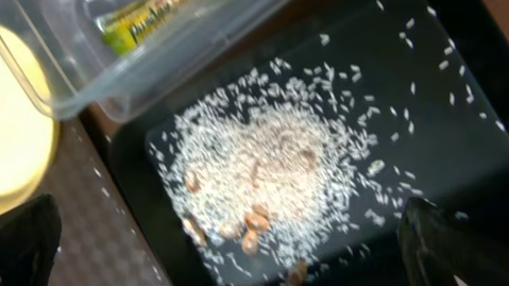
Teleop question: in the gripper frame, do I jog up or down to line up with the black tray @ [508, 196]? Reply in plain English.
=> To aim directly at the black tray @ [508, 196], the end effector must shift, in its own frame, down.
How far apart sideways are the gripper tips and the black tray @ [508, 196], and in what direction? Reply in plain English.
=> Centering the tool tip on the black tray @ [508, 196] calls for a sideways translation of 19.3 centimetres right.
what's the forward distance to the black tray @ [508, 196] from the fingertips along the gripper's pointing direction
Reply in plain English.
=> The forward offset of the black tray @ [508, 196] from the gripper's fingertips along the gripper's pointing direction is 11.5 centimetres.
